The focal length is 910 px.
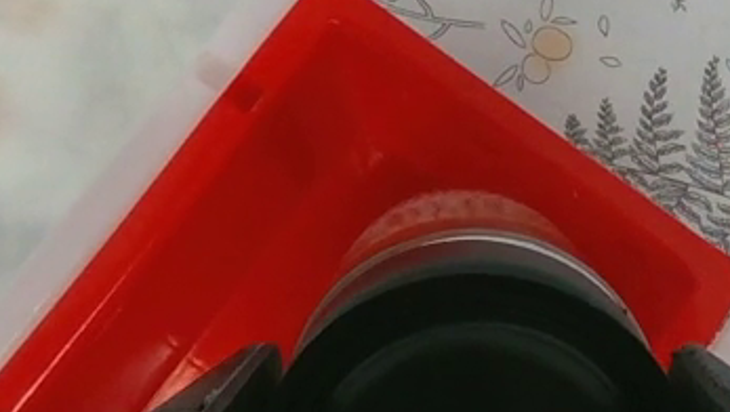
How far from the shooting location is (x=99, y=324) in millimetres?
203

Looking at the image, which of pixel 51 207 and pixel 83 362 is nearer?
pixel 83 362

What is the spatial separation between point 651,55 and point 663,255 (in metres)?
0.110

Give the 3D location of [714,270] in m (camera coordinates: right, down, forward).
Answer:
(0.077, 0.014, 0.193)

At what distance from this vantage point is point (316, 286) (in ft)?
0.905

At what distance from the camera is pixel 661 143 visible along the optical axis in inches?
10.99

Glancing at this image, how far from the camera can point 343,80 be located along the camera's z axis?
0.760 ft

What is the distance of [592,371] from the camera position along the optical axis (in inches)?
4.65

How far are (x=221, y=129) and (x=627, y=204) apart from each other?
9.2 cm

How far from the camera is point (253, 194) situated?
0.776 feet

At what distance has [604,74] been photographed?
0.285m

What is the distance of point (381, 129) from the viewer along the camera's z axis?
0.256 meters

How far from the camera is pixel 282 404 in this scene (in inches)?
4.85

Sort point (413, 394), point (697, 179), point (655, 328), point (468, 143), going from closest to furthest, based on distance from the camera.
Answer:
point (413, 394)
point (655, 328)
point (468, 143)
point (697, 179)

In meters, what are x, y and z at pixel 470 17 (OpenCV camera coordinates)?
(0.034, -0.060, 0.292)

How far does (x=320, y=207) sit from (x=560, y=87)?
0.084 metres

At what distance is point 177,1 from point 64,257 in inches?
4.63

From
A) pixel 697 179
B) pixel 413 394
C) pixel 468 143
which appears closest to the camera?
pixel 413 394

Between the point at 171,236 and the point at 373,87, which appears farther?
the point at 373,87

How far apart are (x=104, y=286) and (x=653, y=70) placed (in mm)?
179

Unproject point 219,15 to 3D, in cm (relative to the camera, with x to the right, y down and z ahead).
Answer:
(-4.4, -5.9, 29.2)

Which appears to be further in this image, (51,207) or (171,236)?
(51,207)

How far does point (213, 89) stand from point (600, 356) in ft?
0.401
